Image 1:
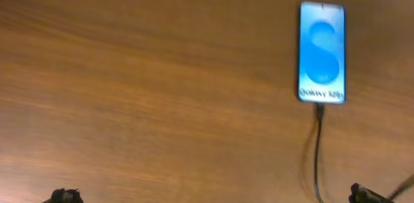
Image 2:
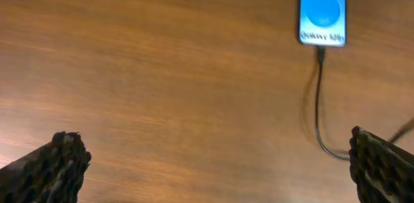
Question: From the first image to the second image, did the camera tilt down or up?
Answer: down

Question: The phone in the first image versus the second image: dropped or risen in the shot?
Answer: dropped

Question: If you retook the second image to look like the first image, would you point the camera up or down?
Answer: up

